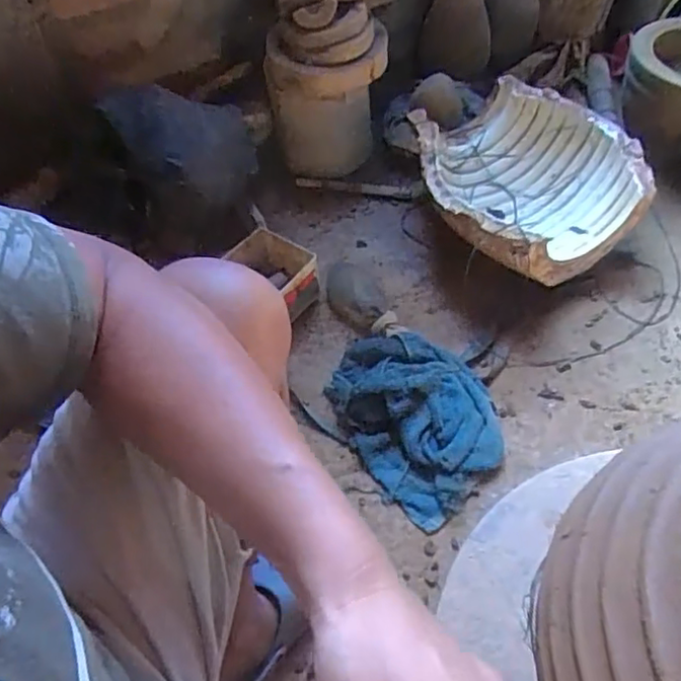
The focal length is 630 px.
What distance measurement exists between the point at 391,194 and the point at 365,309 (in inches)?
10.80

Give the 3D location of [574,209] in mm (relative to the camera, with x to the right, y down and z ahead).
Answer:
(379, -213, 1028)

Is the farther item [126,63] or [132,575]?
[126,63]

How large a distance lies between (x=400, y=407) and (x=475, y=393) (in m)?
0.11

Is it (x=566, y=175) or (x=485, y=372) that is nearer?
(x=485, y=372)

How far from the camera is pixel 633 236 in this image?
3.306 feet

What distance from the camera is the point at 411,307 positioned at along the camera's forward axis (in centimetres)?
100.4

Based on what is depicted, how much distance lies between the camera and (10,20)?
0.97m

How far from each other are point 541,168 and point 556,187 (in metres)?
0.04

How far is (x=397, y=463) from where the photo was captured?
0.85 meters

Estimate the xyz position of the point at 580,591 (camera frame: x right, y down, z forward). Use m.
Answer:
(0.125, 0.131, 0.330)

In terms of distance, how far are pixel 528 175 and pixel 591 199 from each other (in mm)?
123

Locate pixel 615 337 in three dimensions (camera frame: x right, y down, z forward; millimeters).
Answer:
(413, -4, 949)

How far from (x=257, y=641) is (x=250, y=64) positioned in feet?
3.07

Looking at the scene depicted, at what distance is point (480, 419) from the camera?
0.84m

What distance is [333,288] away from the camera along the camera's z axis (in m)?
0.99

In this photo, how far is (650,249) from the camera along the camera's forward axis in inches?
39.52

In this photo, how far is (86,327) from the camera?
13.17 inches

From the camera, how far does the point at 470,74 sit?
3.921 feet

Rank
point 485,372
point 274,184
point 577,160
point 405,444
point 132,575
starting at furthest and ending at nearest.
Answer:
point 274,184
point 577,160
point 485,372
point 405,444
point 132,575

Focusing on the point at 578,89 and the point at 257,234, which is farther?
the point at 578,89

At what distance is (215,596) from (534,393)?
586 millimetres

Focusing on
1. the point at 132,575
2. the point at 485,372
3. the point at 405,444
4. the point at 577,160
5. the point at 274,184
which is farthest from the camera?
the point at 274,184
